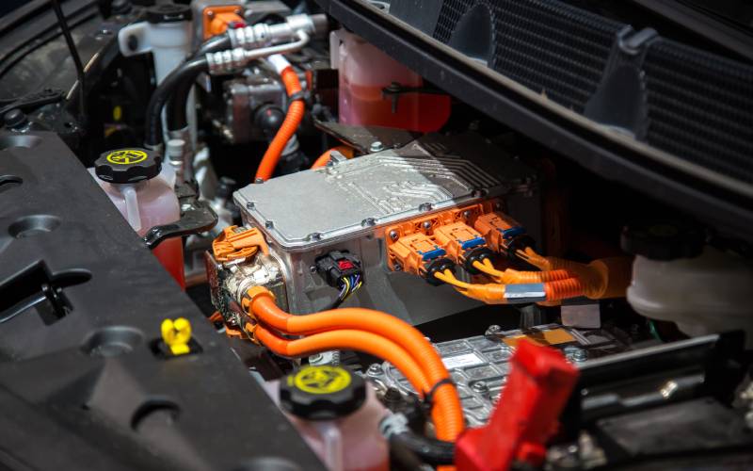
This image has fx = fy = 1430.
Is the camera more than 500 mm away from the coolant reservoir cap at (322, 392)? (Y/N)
Y
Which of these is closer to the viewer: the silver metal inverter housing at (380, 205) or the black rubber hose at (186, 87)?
silver metal inverter housing
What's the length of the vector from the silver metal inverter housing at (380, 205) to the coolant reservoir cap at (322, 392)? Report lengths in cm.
31.6
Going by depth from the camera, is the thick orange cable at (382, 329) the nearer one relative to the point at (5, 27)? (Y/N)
Y
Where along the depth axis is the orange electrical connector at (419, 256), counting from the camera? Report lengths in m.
1.312
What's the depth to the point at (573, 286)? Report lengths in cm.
127.8
